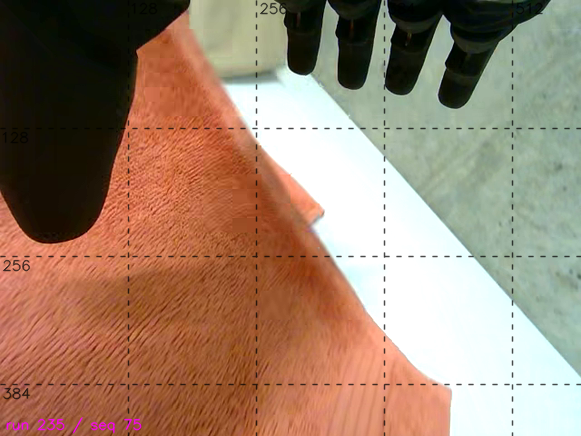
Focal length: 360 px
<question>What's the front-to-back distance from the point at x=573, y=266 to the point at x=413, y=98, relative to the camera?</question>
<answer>141 mm.</answer>
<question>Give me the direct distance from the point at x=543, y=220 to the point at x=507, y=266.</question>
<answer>74 mm.</answer>
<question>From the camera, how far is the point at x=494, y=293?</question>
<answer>434 mm.</answer>
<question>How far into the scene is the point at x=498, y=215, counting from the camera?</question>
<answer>487 mm.</answer>
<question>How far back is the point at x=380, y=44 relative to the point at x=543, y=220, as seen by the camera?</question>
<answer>143 mm.</answer>
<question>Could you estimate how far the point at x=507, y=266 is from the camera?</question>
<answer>477 mm.</answer>
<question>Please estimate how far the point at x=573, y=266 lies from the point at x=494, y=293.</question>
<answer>99 mm.</answer>
